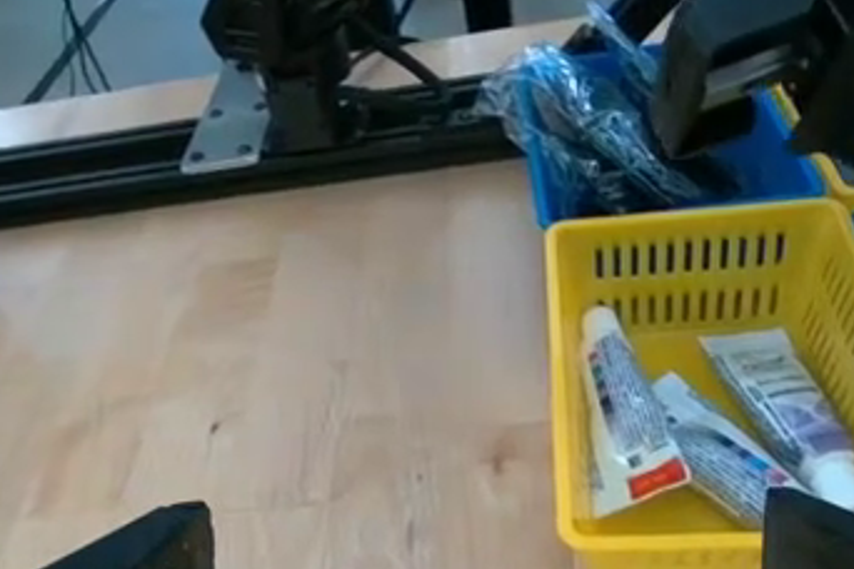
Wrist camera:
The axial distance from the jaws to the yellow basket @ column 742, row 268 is 225 mm.
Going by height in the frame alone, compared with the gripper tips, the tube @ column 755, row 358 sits higher.
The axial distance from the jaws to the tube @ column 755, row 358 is 206 mm.
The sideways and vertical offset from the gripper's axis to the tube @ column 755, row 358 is 126 mm right and 46 mm down.
